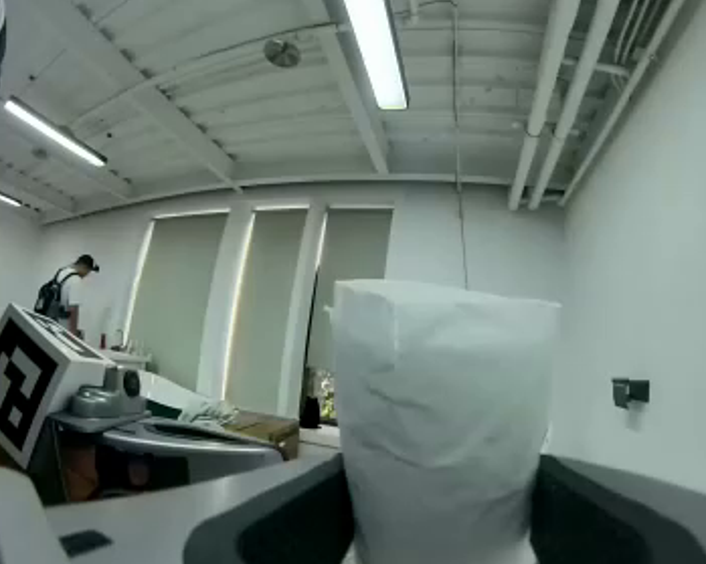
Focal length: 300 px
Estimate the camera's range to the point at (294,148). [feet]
Around 9.5 feet
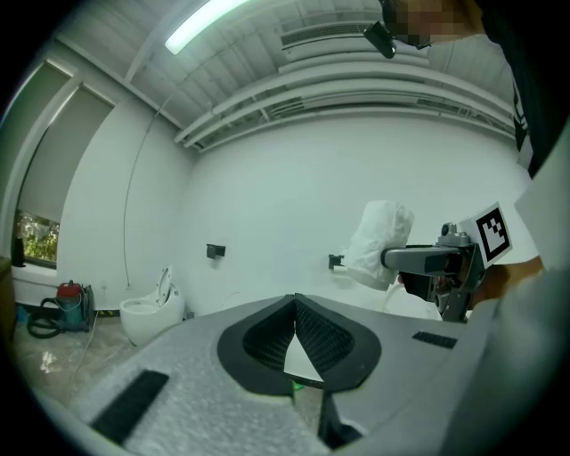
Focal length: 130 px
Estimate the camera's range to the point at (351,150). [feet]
Around 3.3 feet
